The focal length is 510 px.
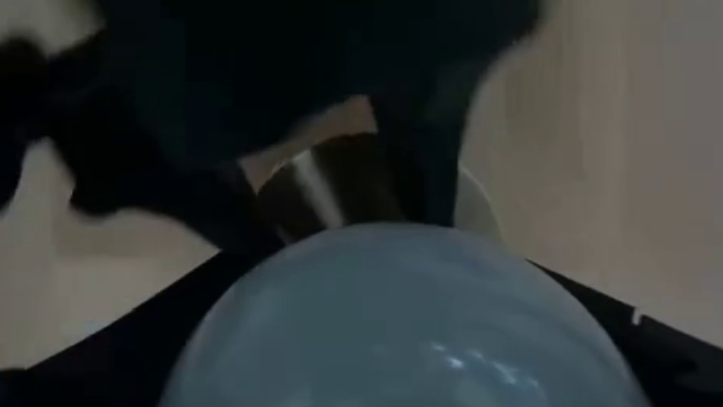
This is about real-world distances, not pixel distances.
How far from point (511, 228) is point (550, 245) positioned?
1.6 centimetres

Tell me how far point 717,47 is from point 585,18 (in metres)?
0.048

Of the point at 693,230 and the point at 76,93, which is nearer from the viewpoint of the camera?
the point at 76,93

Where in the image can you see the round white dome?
(406, 349)

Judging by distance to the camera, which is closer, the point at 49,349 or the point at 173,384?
the point at 173,384

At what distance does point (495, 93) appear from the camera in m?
0.194

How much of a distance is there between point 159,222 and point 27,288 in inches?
2.39

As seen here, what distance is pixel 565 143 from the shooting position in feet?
0.644

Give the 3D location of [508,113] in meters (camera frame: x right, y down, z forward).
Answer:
(0.054, -0.033, 0.195)

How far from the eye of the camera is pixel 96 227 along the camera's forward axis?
0.630 feet

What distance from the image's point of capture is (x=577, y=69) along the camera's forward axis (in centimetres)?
19.3

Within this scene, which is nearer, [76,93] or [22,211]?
[76,93]

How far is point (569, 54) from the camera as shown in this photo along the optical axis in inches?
7.57

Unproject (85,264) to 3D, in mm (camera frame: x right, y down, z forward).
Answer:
(-108, 24, 193)

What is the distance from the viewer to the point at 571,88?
0.194 meters

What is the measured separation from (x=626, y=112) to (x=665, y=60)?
23mm

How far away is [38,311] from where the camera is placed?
0.194 meters

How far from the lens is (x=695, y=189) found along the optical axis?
0.652 ft
